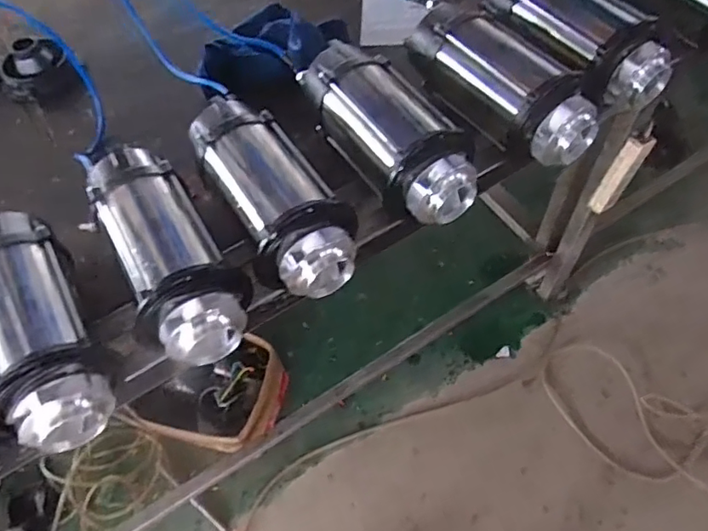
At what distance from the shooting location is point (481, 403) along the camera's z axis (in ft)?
4.71

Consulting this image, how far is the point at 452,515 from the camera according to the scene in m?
1.28

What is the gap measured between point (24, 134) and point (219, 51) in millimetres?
370

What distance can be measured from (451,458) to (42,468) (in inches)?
40.01

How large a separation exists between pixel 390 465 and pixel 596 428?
53.8cm

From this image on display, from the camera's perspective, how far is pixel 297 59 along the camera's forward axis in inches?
35.07

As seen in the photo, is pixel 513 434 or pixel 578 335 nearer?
pixel 513 434

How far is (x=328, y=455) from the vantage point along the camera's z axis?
140.5 centimetres

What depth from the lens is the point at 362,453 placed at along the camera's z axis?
1390 mm

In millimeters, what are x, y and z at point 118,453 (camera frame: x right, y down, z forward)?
(-608, 485, 1410)

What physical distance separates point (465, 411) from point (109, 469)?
3.025 feet

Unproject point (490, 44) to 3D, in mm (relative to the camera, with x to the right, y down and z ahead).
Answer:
(204, -330, 817)

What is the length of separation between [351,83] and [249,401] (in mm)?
847

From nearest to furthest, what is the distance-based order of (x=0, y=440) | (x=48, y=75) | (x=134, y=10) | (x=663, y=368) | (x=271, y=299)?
(x=0, y=440), (x=271, y=299), (x=134, y=10), (x=48, y=75), (x=663, y=368)

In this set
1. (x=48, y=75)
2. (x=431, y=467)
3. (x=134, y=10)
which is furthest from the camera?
(x=431, y=467)

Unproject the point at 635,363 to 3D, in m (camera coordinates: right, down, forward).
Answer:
(0.784, 0.274, 1.527)

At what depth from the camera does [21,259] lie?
673mm

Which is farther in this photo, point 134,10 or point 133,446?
point 133,446

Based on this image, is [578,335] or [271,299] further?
[578,335]

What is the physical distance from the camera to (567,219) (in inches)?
51.84

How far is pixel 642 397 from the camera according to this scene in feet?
4.56

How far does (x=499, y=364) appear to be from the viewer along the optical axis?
4.977 ft

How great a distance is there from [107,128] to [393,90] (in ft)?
1.65
